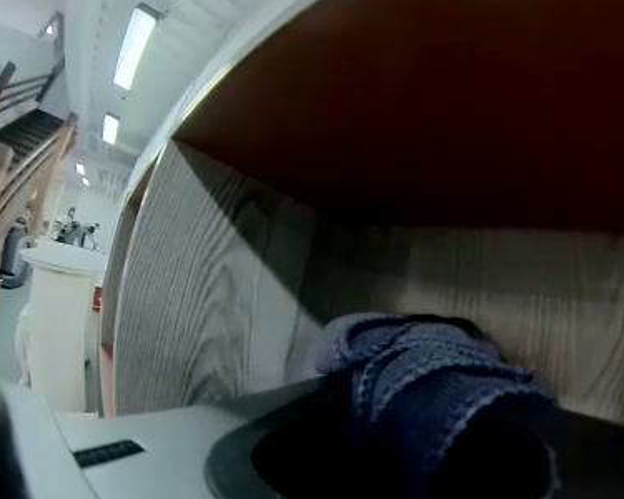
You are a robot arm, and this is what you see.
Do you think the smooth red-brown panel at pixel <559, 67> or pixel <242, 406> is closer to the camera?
the smooth red-brown panel at pixel <559, 67>
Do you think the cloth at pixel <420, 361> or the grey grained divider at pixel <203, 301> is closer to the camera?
the cloth
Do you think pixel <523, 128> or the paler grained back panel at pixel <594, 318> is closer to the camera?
pixel <523, 128>
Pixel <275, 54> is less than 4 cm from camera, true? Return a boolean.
false
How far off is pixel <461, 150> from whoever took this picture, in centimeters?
about 6.8 cm
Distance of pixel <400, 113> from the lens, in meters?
about 0.062 m
